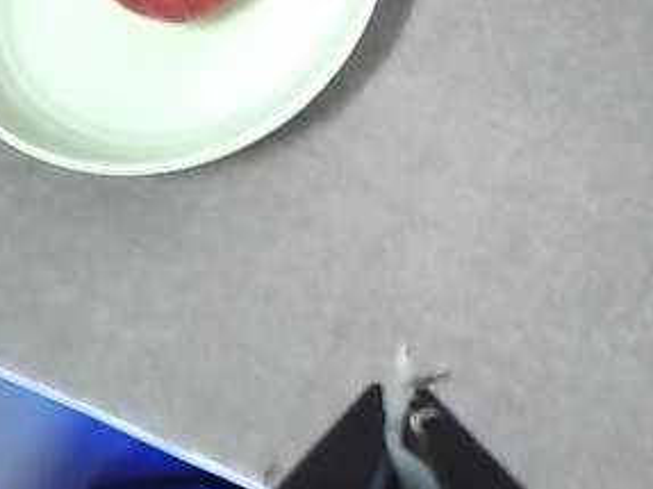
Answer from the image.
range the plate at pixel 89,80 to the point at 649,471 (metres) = 0.28
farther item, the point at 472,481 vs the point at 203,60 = point at 203,60
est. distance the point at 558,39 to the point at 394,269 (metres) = 0.12
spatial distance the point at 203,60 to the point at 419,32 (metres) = 0.09
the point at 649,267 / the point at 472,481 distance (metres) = 0.30
